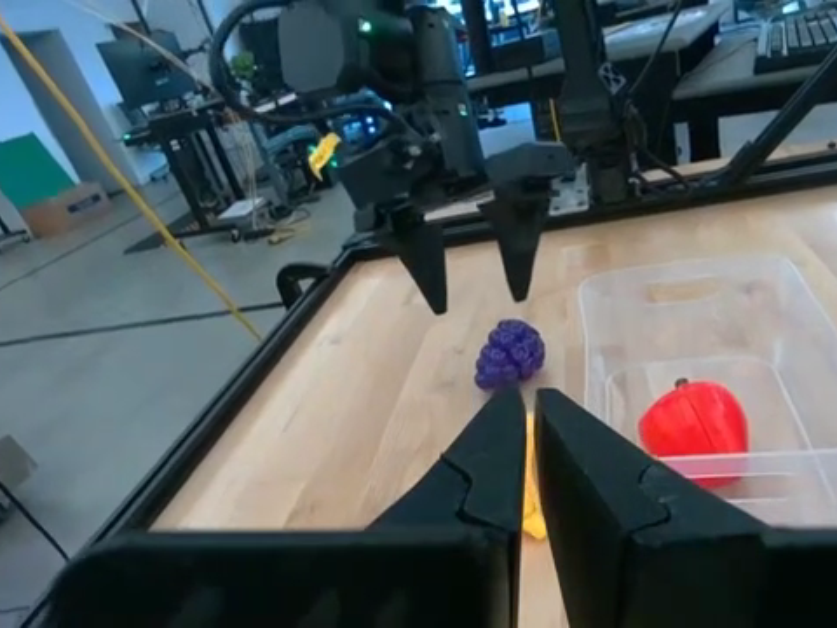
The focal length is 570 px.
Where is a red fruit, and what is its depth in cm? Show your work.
Position in the image: (694, 421)
Edge pixels: (642, 417), (745, 417)
Apparent size = 745 - 642 = 103 px
True size ≈ 5.4 cm
Distance = focal length · true size / apparent size = 570 · 5.4 / 103 = 29.9 cm
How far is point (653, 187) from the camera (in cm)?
72.2
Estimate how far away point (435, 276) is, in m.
0.439
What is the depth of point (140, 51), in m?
3.794
